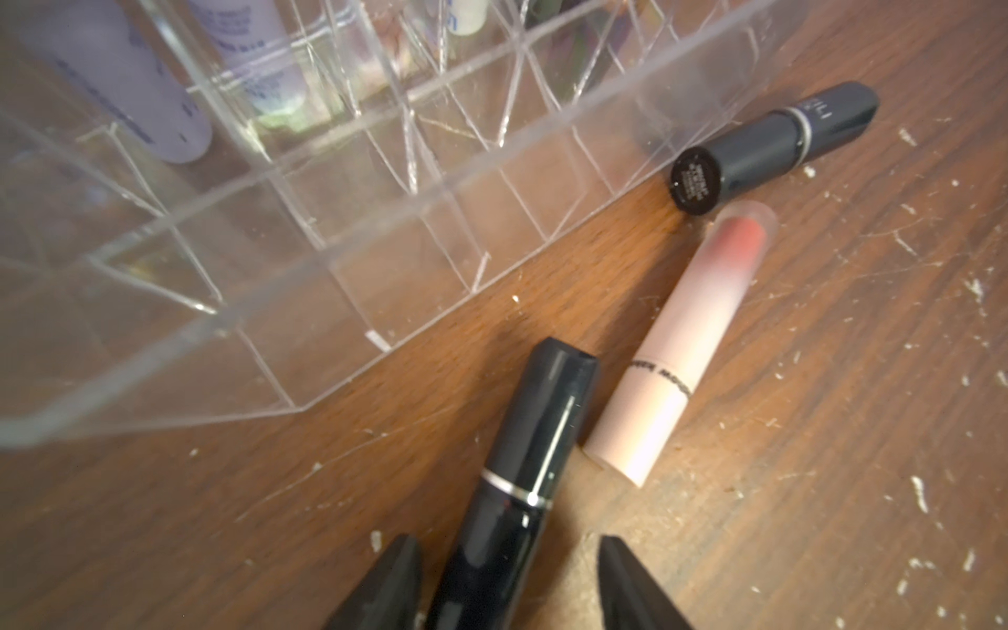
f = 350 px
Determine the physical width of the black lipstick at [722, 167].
0.020 metres

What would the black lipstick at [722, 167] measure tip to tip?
0.085 metres

